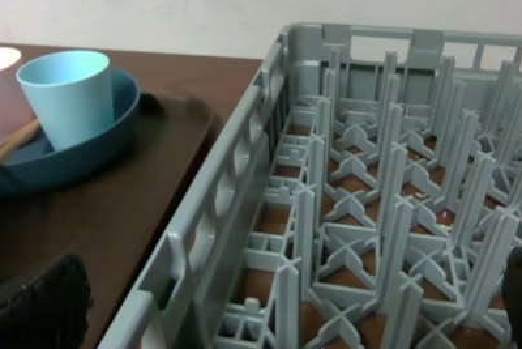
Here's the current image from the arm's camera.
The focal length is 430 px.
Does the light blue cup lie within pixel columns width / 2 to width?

No

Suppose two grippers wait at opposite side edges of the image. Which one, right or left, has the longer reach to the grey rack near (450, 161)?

Left

